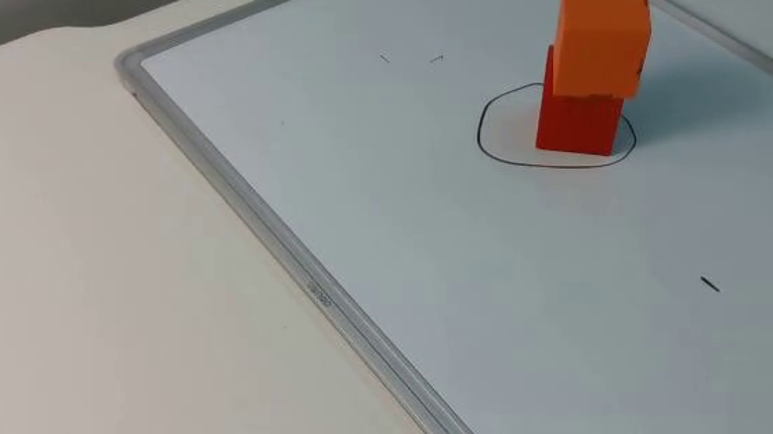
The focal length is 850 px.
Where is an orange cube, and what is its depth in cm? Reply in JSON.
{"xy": [604, 28], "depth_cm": 49.1}
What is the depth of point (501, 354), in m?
0.468
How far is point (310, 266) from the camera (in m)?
0.515
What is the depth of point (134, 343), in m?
0.483
